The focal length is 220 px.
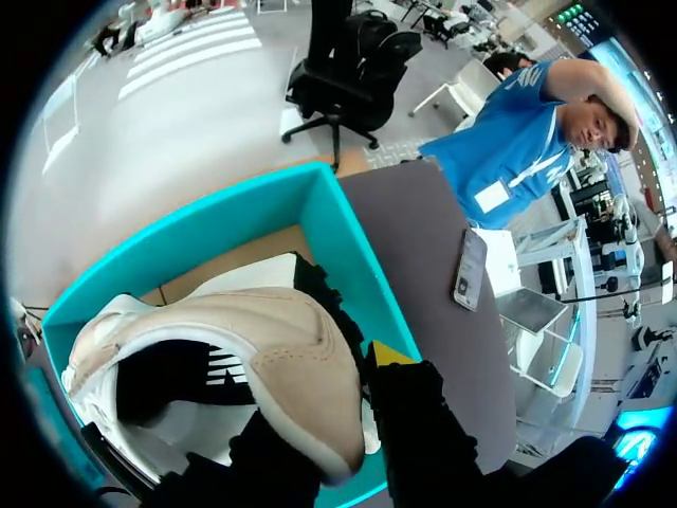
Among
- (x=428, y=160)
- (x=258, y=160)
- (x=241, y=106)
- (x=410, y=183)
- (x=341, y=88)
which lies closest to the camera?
(x=410, y=183)

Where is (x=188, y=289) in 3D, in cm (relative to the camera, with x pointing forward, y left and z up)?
(21.8, 20.4, -3.6)

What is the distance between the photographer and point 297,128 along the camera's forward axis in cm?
104.8

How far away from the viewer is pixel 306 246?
11.12 inches

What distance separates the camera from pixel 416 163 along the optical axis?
0.396 metres

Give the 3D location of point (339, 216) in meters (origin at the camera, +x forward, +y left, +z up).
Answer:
(0.172, 0.012, 0.034)

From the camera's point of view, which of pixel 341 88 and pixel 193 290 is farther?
pixel 341 88

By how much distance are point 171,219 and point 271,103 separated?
0.748 metres

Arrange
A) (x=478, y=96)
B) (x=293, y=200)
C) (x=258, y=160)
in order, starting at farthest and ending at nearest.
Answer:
1. (x=478, y=96)
2. (x=258, y=160)
3. (x=293, y=200)

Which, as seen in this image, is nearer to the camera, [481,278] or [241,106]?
[481,278]

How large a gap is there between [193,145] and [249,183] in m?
0.730

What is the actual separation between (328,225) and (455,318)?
0.964ft

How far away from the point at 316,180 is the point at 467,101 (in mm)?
1825

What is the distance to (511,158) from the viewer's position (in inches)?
18.20

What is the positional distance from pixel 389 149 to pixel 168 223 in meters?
1.538

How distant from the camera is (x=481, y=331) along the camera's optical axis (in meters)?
0.382

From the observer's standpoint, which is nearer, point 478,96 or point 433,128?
point 478,96

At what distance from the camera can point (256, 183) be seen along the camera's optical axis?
0.465 ft

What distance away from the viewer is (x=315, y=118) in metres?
1.199

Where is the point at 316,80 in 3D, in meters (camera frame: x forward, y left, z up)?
(0.623, 0.140, 0.667)

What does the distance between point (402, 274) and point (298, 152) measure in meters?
1.101

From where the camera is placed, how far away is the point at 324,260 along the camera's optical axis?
25.4 cm

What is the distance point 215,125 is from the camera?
544 millimetres
